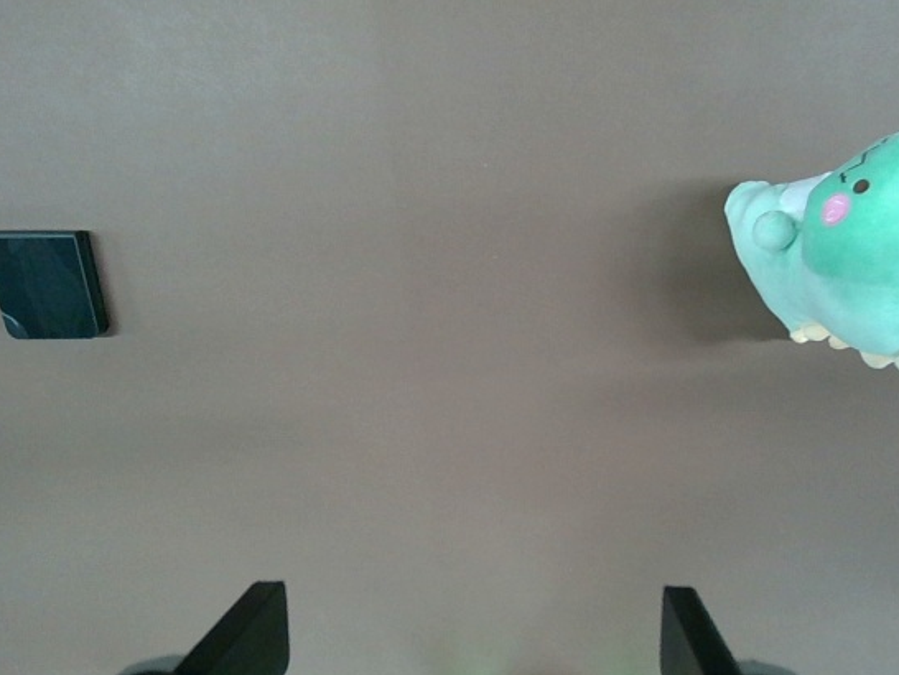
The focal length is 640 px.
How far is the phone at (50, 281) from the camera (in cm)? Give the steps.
Actual size ≈ 8.5 cm
Endpoints: (50, 231), (50, 338)
Size in the image = 338 − 231 = 107 px
Distance = focal length × actual size ÷ size in the image = 640 × 8.5 ÷ 107 = 50.8 cm
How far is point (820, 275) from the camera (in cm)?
36.8
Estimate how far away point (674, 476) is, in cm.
57.4
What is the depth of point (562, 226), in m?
0.496
